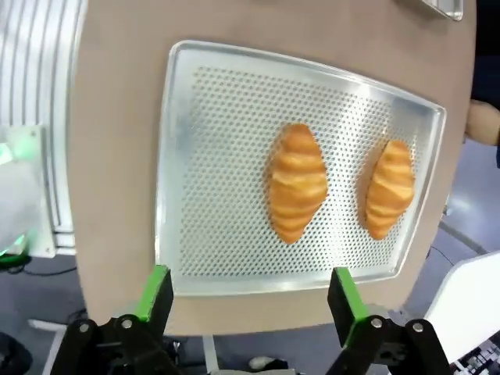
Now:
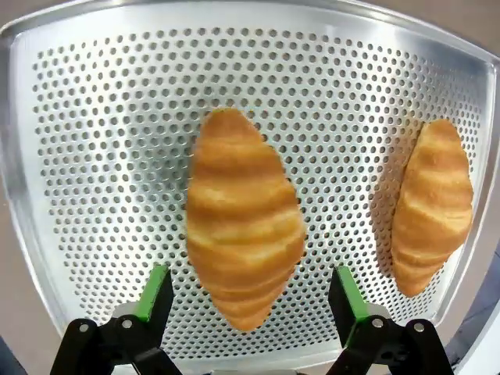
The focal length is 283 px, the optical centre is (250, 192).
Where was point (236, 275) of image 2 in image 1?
[300, 200]
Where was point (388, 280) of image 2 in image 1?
[363, 230]
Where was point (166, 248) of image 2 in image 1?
[252, 191]
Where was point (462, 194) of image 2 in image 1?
[407, 178]
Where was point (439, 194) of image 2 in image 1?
[394, 177]
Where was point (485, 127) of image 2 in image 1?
[427, 147]
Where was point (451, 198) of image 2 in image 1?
[400, 179]
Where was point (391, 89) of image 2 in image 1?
[373, 122]
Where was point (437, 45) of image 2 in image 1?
[401, 100]
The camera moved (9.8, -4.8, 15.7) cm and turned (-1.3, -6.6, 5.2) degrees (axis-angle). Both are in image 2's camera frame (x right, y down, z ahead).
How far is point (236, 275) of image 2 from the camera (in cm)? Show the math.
Match in image 1: (300, 200)
Lens distortion: small
Without the rotation = (300, 200) rotated by (1.3, 6.6, -5.2) degrees = (335, 188)
Shift in x = 335 − 236 = 99 px
Pixels from centre = 335 − 250 = 85 px
Depth = (focal length × move right − pixels from centre × move ahead) / shift = (283 × 9.8 − 85 × 15.7) / 99 = (2773.4 − 1334.5) / 99 = 1438.9 / 99 = 14.5 cm
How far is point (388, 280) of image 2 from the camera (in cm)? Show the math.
Match in image 1: (363, 230)
Lens distortion: too large to triangulate
Depth by eye ≈ 22.8 cm
